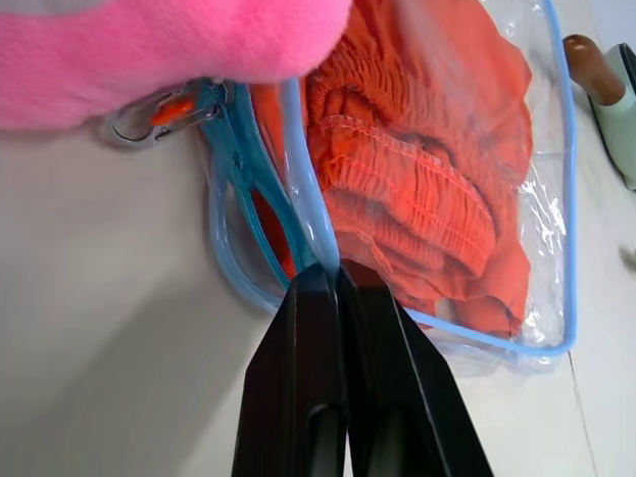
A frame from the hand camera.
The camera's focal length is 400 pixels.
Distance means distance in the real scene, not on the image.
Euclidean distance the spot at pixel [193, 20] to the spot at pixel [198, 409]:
8.8 cm
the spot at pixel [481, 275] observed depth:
16.8 cm
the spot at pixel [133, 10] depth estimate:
6.5 cm
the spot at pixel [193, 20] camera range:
6.5 cm
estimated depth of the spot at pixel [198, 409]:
10.2 cm
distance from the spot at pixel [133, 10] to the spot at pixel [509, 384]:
21.4 cm
